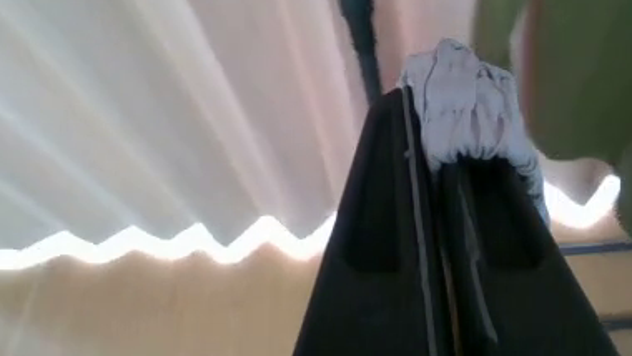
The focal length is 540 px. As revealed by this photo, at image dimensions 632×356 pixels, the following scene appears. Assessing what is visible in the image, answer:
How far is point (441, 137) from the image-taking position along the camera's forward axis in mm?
93

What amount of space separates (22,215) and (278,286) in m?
0.61

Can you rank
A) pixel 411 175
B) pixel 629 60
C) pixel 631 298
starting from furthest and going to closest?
1. pixel 631 298
2. pixel 629 60
3. pixel 411 175

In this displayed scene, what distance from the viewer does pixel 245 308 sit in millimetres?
1334

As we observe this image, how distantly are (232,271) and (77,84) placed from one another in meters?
0.64

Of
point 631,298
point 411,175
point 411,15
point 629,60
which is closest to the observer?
point 411,175

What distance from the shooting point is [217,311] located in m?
1.35

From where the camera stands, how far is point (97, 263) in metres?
1.51

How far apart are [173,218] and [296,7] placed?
2.415ft

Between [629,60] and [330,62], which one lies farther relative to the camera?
[330,62]

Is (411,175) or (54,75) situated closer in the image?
(411,175)

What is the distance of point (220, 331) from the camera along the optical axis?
1324 millimetres

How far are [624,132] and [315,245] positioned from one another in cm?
83.5

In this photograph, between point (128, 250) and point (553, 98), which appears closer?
point (553, 98)

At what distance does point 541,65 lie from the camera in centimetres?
66.5

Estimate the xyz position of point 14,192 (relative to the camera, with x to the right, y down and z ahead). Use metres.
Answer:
(-0.642, 0.026, 1.236)

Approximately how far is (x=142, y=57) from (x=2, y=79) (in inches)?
9.15

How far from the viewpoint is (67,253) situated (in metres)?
1.53

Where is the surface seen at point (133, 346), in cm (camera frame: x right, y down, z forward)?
(-42.7, 39.6, 136.7)

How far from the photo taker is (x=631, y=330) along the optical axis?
102.7cm

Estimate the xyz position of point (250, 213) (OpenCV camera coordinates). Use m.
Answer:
(-0.154, 0.082, 1.317)

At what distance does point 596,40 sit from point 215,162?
2.522 feet

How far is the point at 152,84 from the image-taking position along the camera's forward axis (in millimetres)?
917
